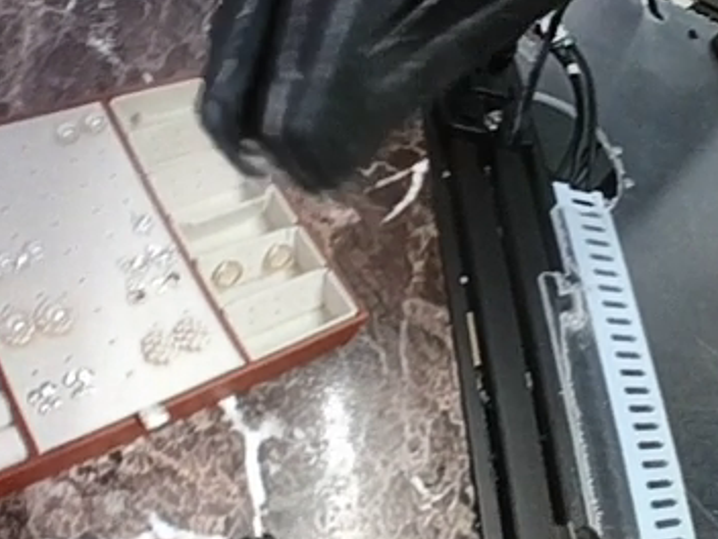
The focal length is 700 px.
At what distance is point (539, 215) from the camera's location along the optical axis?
1.343 feet

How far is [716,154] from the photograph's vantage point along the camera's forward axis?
0.531 metres

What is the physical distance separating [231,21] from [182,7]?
0.345 metres

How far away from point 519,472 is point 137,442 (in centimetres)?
17.1

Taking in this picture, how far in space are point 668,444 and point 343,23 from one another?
13.27 inches

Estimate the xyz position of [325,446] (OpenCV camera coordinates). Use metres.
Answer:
(-0.015, 0.074, 0.290)

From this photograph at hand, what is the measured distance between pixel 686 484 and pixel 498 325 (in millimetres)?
137

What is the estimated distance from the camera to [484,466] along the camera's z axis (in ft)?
1.016

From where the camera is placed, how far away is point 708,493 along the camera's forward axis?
0.338 meters

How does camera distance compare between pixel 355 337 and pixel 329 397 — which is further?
pixel 355 337

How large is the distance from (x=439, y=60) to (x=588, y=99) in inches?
16.06

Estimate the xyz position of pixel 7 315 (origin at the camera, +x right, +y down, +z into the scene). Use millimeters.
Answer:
(-133, 20, 244)

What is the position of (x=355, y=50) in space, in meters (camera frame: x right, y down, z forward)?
(-0.001, -0.029, 0.089)

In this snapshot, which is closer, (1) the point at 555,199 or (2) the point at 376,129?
(2) the point at 376,129

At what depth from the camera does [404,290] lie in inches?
13.71

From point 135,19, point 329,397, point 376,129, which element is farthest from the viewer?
point 135,19

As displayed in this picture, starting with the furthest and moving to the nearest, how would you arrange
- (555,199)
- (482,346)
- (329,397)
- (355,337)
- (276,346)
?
1. (555,199)
2. (482,346)
3. (355,337)
4. (329,397)
5. (276,346)

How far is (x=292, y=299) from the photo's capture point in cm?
29.9

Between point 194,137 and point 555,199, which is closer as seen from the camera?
point 194,137

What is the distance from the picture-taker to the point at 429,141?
41.2 cm

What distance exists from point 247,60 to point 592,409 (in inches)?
11.95

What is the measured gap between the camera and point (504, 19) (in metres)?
0.112

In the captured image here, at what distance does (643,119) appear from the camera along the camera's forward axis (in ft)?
1.681
